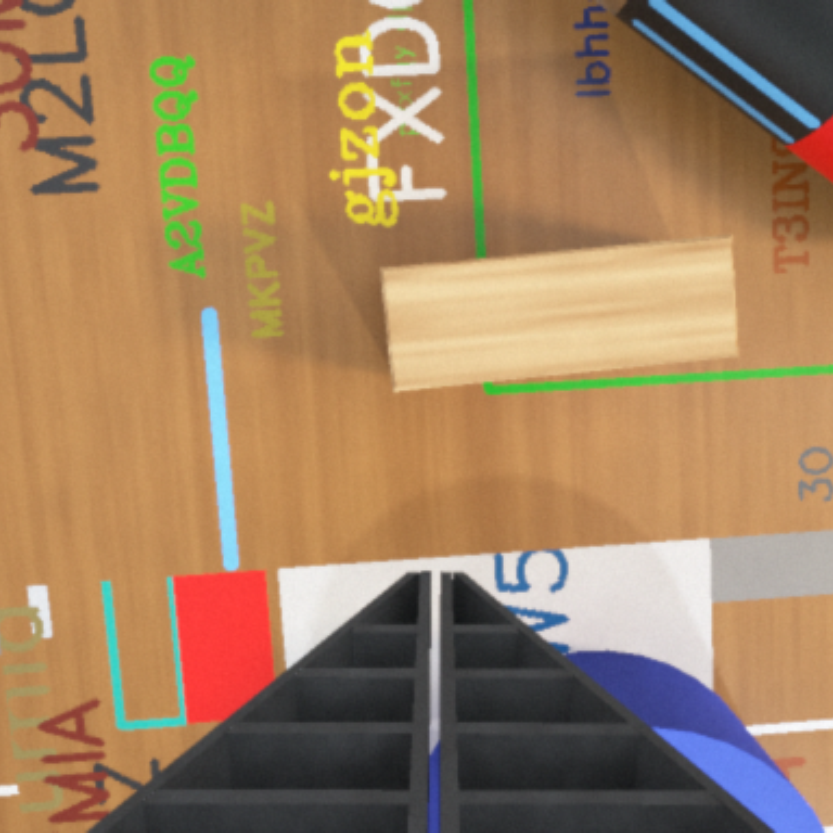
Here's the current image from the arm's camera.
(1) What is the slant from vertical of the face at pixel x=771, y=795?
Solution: approx. 90 deg
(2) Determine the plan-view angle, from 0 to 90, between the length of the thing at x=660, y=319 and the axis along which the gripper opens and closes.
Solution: approx. 6 deg
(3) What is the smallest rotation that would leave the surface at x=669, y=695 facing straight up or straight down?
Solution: approx. 90 deg
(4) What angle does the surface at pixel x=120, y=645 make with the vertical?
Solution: approx. 90 deg
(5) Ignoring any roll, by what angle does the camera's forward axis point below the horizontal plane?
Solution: approx. 83 deg
